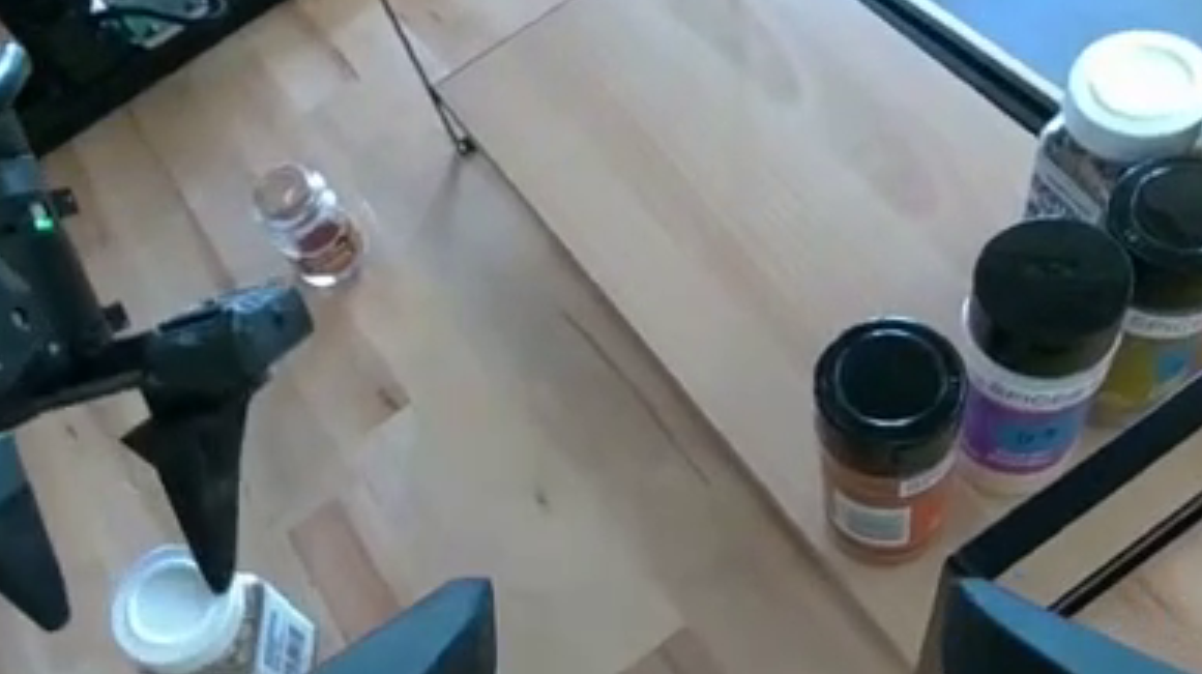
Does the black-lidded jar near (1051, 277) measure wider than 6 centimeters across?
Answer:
No.
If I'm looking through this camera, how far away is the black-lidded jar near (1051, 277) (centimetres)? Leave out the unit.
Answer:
29.3
